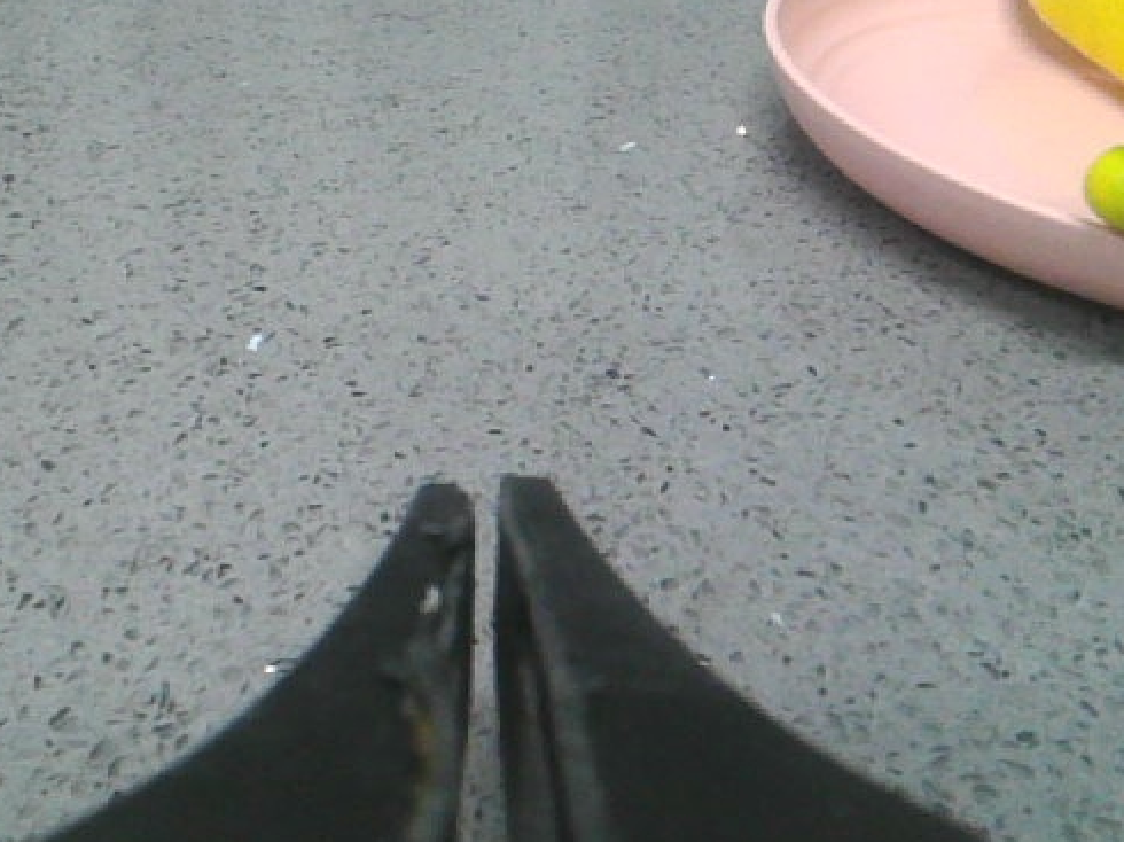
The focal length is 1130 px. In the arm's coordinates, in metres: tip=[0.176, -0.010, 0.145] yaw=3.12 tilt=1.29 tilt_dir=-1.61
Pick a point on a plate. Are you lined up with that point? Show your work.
Plate: pixel (907, 90)
Where the gripper would land, going straight down: (447, 823)
Error right in the picture: about 0.125 m
Error up in the picture: about 0.219 m
Picture right, in the arm's axes = (cos(yaw), sin(yaw)) = (cos(3.12), sin(3.12)) = (-1.000, 0.022)
Picture up, in the arm's axes = (-sin(yaw), cos(yaw)) = (-0.022, -1.000)
Move = error right * picture right + error up * picture up = 0.125 * (-1.000, 0.022) + 0.219 * (-0.022, -1.000) = (-0.130, -0.216) m
Target = tip + move = (0.176, -0.010) + (-0.130, -0.216) = (0.046, -0.226) m
Length of the move = sqrt((-0.130)^2 + (-0.216)^2) = 0.252 m
Lined up (within 0.02 m)? 0.252 >= 0.02, so no
